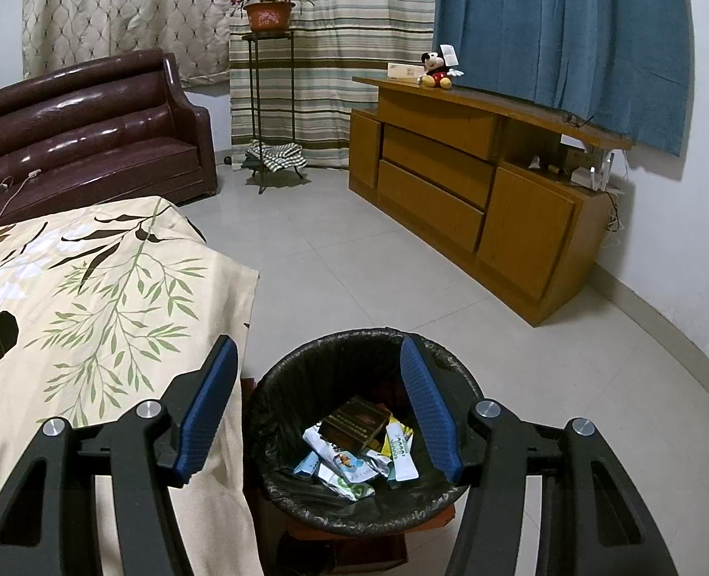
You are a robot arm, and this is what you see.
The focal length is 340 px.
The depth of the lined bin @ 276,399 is 37 centimeters.
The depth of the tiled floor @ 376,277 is 136 centimeters.
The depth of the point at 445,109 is 113 centimeters.
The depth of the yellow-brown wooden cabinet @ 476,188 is 119 centimeters.
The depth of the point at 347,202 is 191 centimeters.
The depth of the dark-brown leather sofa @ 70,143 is 139 centimeters.
